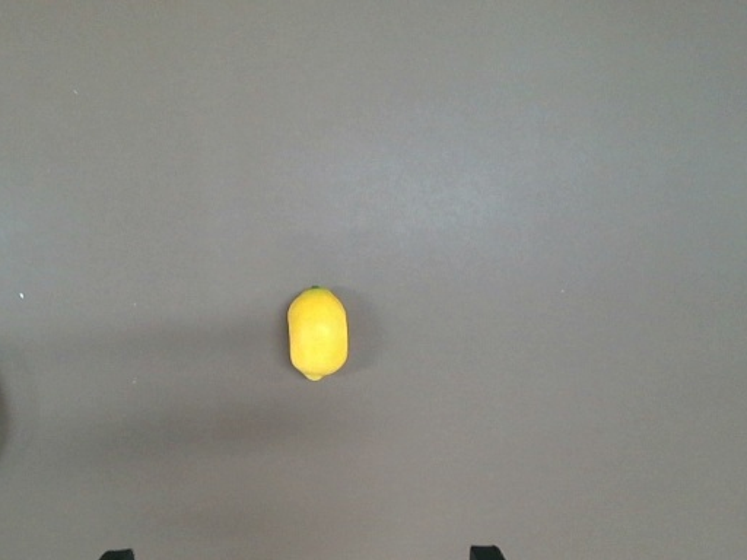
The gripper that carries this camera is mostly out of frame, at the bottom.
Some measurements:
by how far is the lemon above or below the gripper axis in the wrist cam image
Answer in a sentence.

In the wrist camera image, the vertical offset of the lemon from the gripper's pointing line is 53 millimeters up.

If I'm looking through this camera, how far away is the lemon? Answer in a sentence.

The camera sees the lemon at a depth of 535 millimeters.

